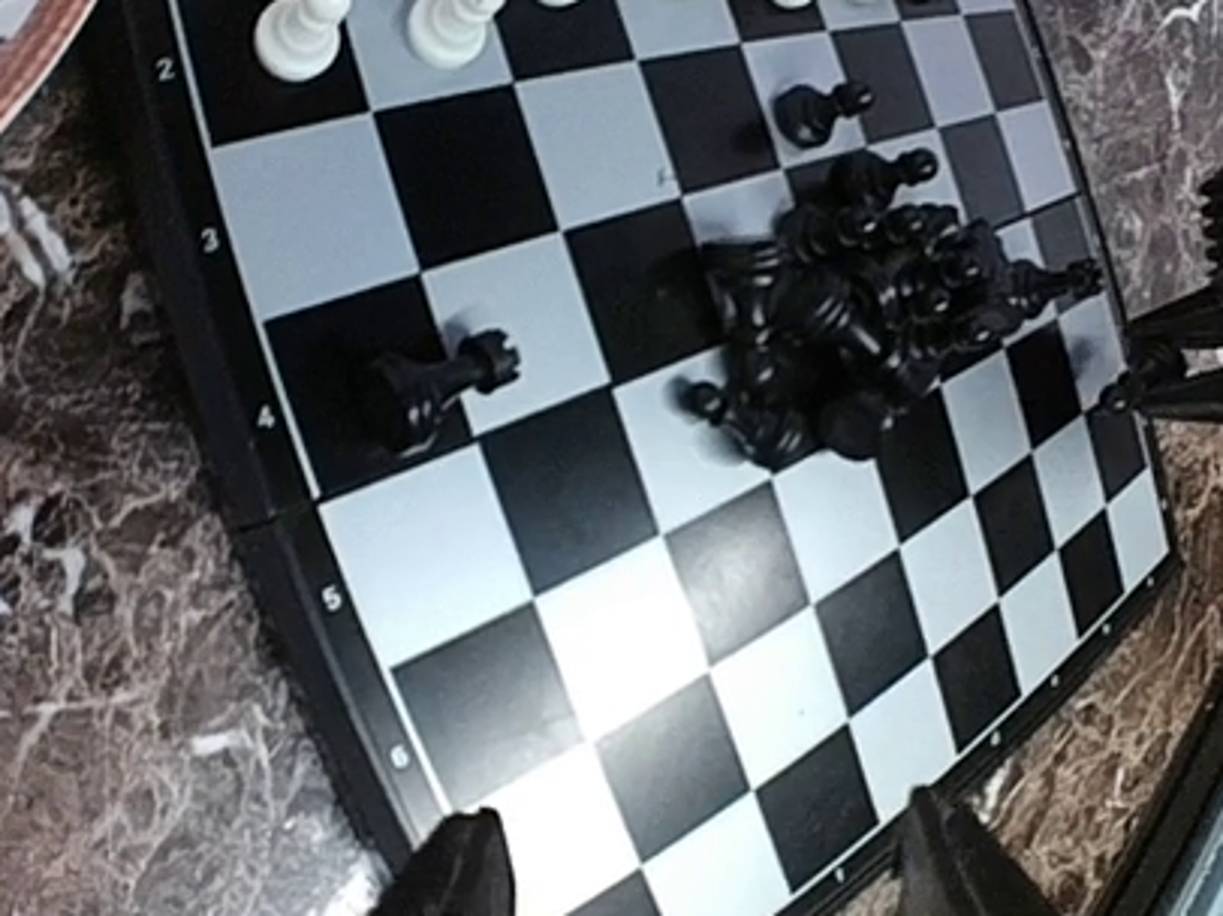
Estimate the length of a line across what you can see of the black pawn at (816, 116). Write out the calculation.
Actual size ≈ 2.1 cm
Edges: (775, 119), (862, 113)
Size in pixels = √((862 − 775)² + (119 − 113)²) = 87 px
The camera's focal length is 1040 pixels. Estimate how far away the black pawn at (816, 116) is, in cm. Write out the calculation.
Depth = focal length × actual size ÷ size in pixels = 1040 × 2.1 ÷ 87 = 25.1 cm
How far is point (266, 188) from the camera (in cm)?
17.2
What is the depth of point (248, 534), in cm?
16.3
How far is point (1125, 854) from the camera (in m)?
0.32
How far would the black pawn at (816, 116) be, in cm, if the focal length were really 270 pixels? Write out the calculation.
Depth = focal length × actual size ÷ size in pixels = 270 × 2.1 ÷ 87 = 6.5 cm
